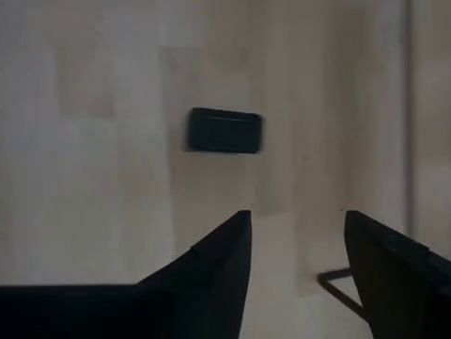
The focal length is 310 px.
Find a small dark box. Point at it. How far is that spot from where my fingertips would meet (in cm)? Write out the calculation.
Where the fingertips would meet: pixel (300, 223), depth ≈ 10.9 cm
Small dark box: pixel (225, 131), depth ≈ 23.0 cm
Forward = object depth − fingertip depth = 23.0 − 10.9 = 12.1 cm
Right of the fingertips ≈ -4.5 cm
Down from the fingertips ≈ -4.8 cm
Total distance = √(forward² + right² + down²) = √(12.1² + (-4.5)² + (-4.8)²) = 13.8 cm
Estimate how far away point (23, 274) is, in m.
0.26
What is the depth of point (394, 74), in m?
0.38
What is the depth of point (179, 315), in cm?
4.3
